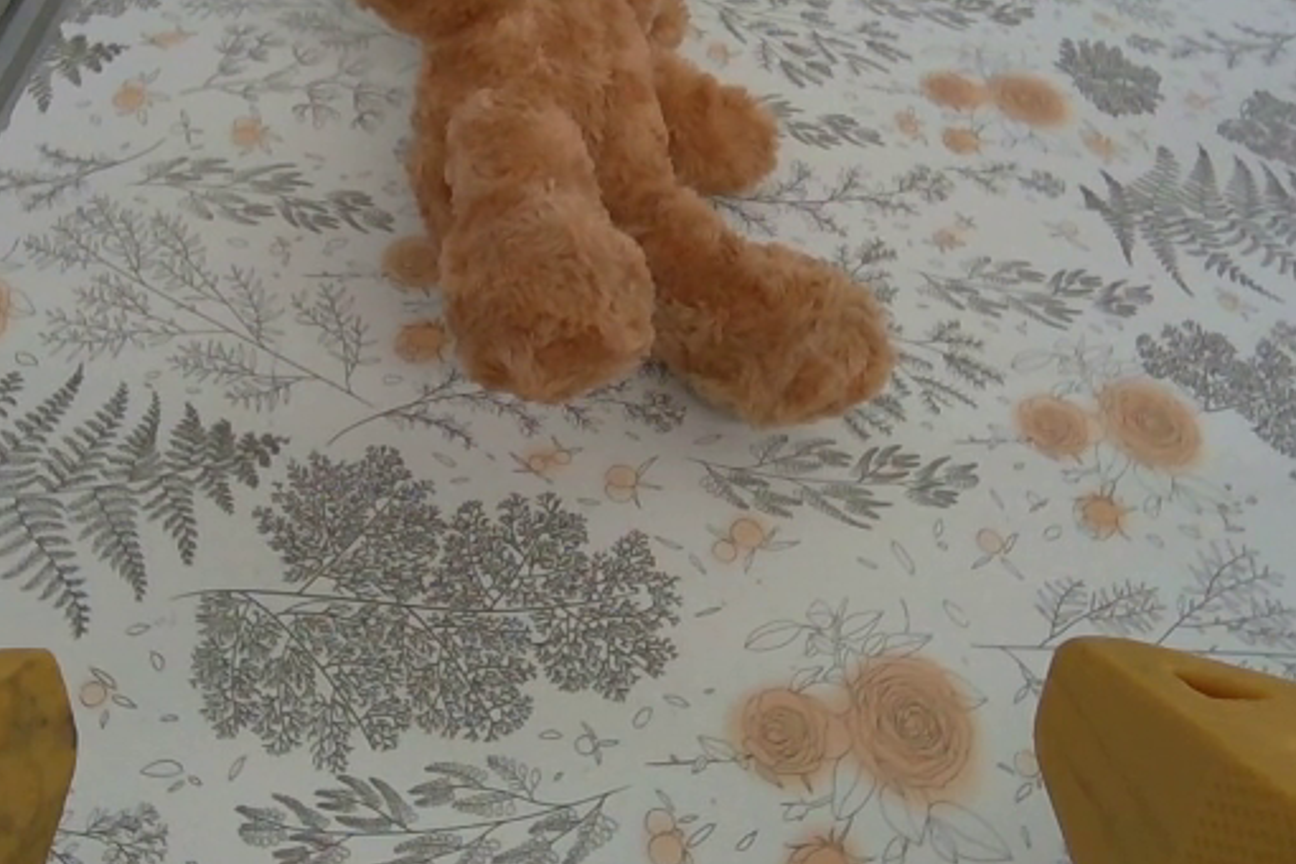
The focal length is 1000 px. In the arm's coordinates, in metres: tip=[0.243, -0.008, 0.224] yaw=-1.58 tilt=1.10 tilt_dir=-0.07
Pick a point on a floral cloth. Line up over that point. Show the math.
Floral cloth: pixel (369, 603)
Going straight down, the gripper lands: below the picture
Error right in the picture ≈ -0.035 m
Error up in the picture ≈ 0.097 m
Picture right, in the arm's axes = (cos(yaw), sin(yaw)) = (cos(-1.58), sin(-1.58)) = (-0.009, -1.000)
Picture up, in the arm's axes = (-sin(yaw), cos(yaw)) = (1.000, -0.009)
Move = error right × picture right + error up × picture up = -0.035 × (-0.009, -1.000) + 0.097 × (1.000, -0.009) = (0.097, 0.034) m
New position = tip + move = (0.243, -0.008) + (0.097, 0.034) = (0.340, 0.026) m
Distance to move = √(0.097² + 0.034²) = 0.103 m
Lined up already (within 0.02 m)? 0.103 ≥ 0.02, so no
